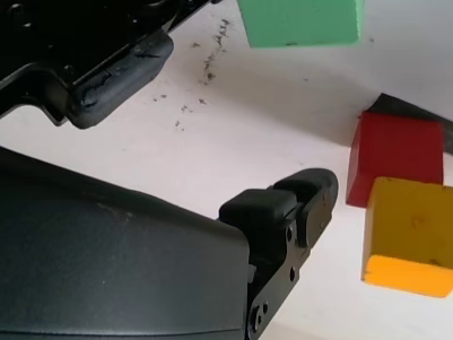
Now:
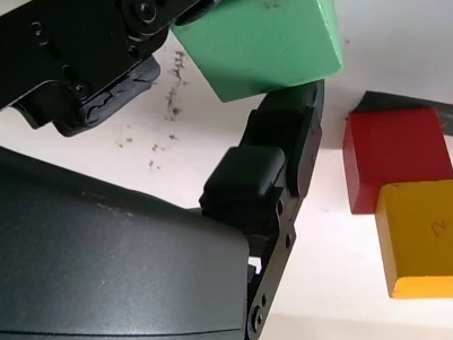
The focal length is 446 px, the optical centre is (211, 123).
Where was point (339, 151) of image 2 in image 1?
[348, 149]
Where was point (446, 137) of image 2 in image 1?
[448, 154]
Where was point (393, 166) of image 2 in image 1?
[391, 163]
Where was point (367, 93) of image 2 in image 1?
[382, 95]
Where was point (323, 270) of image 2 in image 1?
[311, 271]
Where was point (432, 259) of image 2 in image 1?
[404, 245]
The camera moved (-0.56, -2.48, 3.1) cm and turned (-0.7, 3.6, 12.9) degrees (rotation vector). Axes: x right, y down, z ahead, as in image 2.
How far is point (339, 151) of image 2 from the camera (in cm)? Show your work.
Match in image 1: (348, 149)
Lens distortion: small
Corrected for the turn = (348, 149) rotated by (0.7, -3.6, -12.9) degrees = (320, 116)
Parallax in y = 116 - 151 = -35 px
Pixels from centre = 116 - 123 = -7 px
Depth = (focal length · move down - pixels from centre · move ahead) / parallax = (446 · (-2.48) - (-7) · 3.1) / (-35) = (-1106.08 - (-21.7)) / (-35) = -1084.38 / (-35) = 31.0 cm
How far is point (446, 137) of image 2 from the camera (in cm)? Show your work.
Match in image 1: (448, 154)
Lens distortion: small
Corrected for the turn = (448, 154) rotated by (0.7, -3.6, -12.9) degrees = (414, 99)
Parallax in y = 99 - 137 = -38 px
Pixels from centre = 99 - 123 = -24 px
Depth = (focal length · move down - pixels from centre · move ahead) / parallax = (446 · (-2.48) - (-24) · 3.1) / (-38) = (-1106.08 - (-74.4)) / (-38) = -1031.68 / (-38) = 27.1 cm
